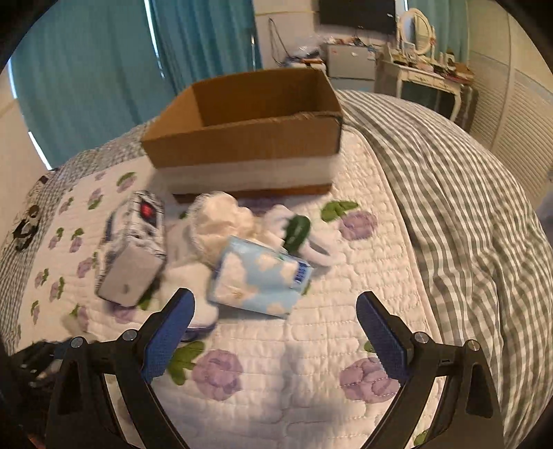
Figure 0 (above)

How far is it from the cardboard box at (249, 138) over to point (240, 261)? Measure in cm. 11.3
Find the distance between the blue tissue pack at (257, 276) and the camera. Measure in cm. 15.8
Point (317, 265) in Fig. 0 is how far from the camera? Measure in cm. 20.5
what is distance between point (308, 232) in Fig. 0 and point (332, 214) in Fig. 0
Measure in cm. 5.7
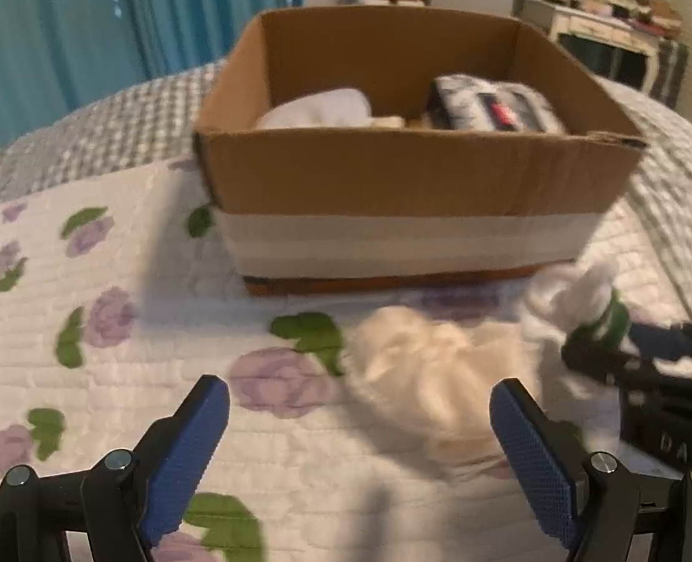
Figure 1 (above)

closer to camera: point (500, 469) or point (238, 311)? point (500, 469)
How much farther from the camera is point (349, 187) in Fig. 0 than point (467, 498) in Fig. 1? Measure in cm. 11.8
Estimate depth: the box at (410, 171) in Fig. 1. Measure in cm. 14.9
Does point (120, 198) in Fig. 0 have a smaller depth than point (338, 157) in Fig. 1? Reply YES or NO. NO
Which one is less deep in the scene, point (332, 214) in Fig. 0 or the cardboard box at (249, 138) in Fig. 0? cardboard box at (249, 138) in Fig. 0
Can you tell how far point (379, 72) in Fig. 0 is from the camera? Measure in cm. 134.5
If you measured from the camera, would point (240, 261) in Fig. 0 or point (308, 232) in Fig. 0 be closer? point (240, 261) in Fig. 0
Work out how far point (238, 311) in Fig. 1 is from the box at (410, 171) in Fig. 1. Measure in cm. 12.3
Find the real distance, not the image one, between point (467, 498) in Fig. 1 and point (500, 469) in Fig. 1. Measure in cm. 2.1
